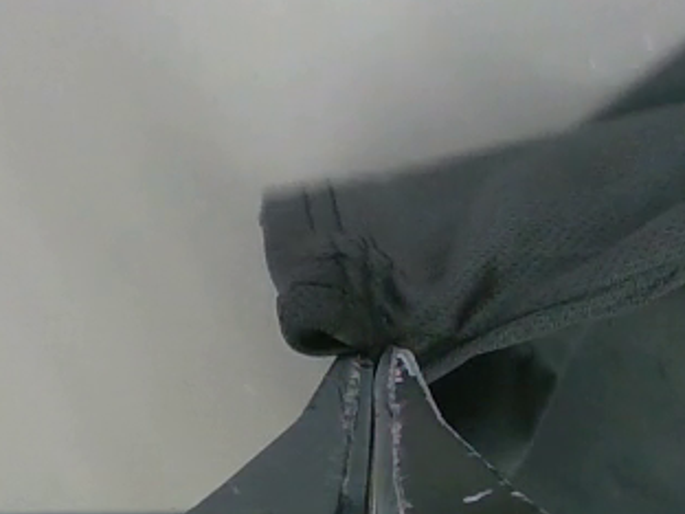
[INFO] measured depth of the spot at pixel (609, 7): 22 cm
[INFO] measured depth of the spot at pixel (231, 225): 26 cm
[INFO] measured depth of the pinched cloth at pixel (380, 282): 18 cm
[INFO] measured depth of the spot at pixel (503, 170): 21 cm
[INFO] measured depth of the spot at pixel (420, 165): 24 cm
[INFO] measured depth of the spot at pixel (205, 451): 27 cm
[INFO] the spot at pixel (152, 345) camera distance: 27 cm
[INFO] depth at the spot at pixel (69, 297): 28 cm
